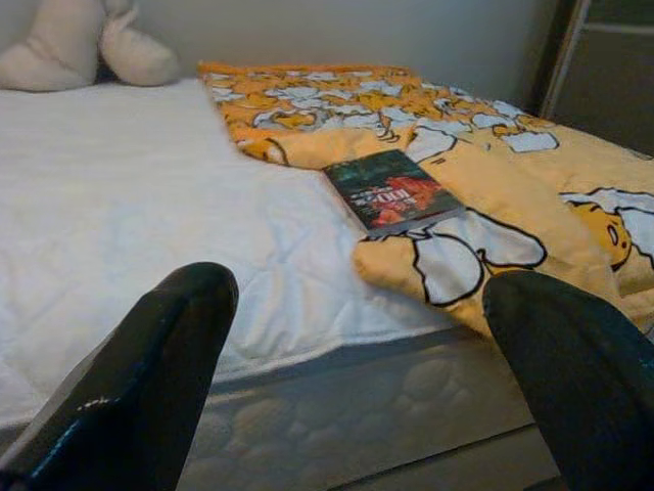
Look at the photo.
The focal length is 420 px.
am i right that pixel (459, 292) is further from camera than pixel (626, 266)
no
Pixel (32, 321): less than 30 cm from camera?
no
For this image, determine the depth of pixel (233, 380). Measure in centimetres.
42.0 cm
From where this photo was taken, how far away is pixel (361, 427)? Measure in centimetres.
51.0 cm
